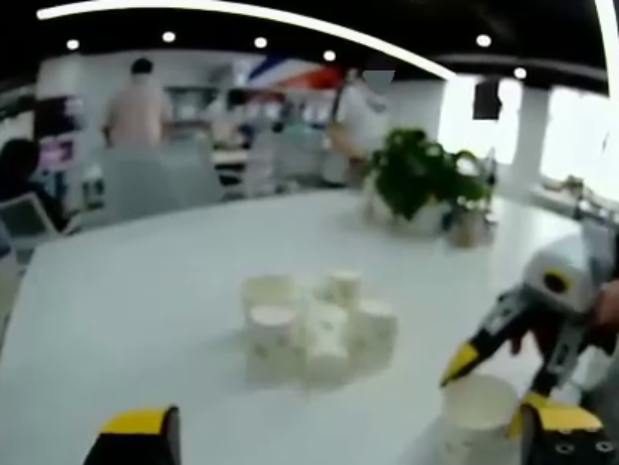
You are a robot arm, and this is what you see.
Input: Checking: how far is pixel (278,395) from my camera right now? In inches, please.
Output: approximately 13.1 in
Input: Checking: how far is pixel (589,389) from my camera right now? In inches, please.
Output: approximately 11.2 in
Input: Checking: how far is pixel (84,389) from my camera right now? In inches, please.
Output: approximately 11.8 in
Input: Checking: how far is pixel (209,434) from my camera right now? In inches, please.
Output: approximately 10.7 in
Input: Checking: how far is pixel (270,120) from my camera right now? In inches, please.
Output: approximately 209.5 in
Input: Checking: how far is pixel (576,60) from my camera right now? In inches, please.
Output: approximately 105.1 in
